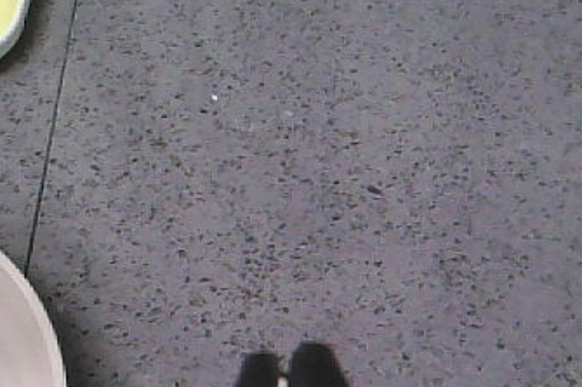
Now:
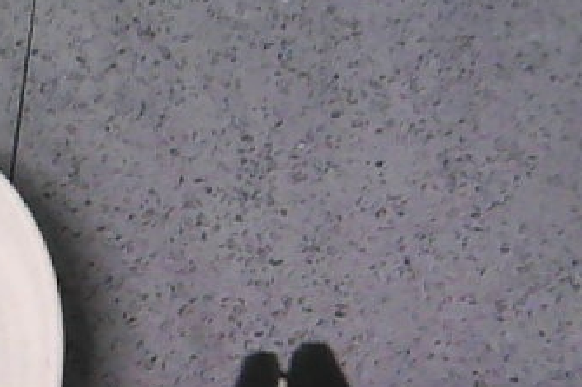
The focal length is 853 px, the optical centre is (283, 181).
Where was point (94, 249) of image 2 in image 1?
[101, 346]
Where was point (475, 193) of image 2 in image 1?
[470, 292]
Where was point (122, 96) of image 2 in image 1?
[133, 201]
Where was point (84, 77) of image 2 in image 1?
[98, 184]
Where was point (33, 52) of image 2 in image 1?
[51, 162]
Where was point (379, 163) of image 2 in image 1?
[378, 263]
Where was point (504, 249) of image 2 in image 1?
[500, 345]
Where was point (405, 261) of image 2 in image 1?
[404, 357]
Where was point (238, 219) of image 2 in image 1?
[242, 316]
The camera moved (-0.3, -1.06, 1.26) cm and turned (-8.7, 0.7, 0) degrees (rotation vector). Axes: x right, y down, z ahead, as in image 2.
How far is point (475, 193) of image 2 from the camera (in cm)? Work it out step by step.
Match in image 1: (470, 292)
Lens distortion: small
With the camera's turn undone = (470, 292) rotated by (8.7, -0.7, 0) degrees = (458, 162)
Parallax in y = 162 − 193 = -31 px
Pixels from centre = 162 − 181 = -19 px
Depth = (focal length × move down − pixels from centre × move ahead) ÷ parallax = (853 × (-1.06) − (-19) × 1.26) ÷ (-31) = (-904.18 − (-23.94)) ÷ (-31) = -880.24 ÷ (-31) = 28.4 cm
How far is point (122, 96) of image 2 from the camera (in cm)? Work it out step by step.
Match in image 1: (133, 201)
Lens distortion: small
With the camera's turn undone = (133, 201) rotated by (8.7, -0.7, 0) degrees = (121, 71)
Parallax in y = 71 − 96 = -25 px
Pixels from centre = 71 − 181 = -110 px
Depth = (focal length × move down − pixels from centre × move ahead) ÷ parallax = (853 × (-1.06) − (-110) × 1.26) ÷ (-25) = (-904.18 − (-138.6)) ÷ (-25) = -765.58 ÷ (-25) = 30.6 cm
